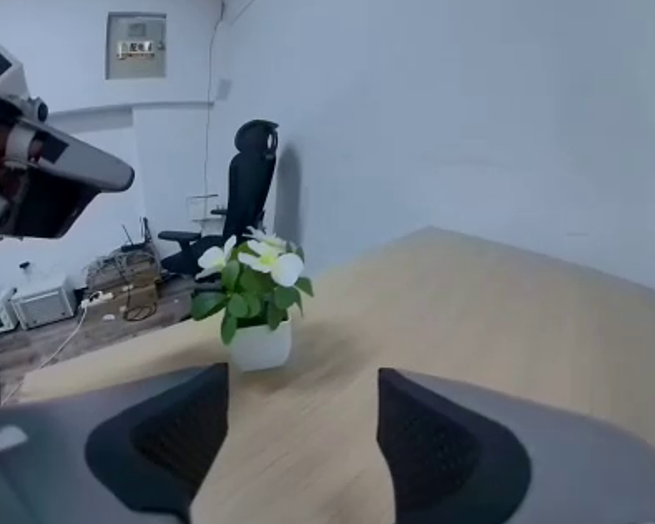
Q1. Check which of point (142, 290) and the potted plant at (256, 296) is farther from the camera.
A1. Point (142, 290)

Q2. Next, the distance between the potted plant at (256, 296) and point (243, 348).
A2. 0.06 metres

Q3. Camera-to-point (243, 348) range?
A3. 0.23 metres

Q4. Along the viewing direction, how far away is point (142, 291)?
A4. 1.49 metres

Q5. How far is point (243, 213) from where the picture was taken?
A5. 1.12 metres

Q6. How far away from the viewer does point (173, 262) sit?
A6. 1.20 metres

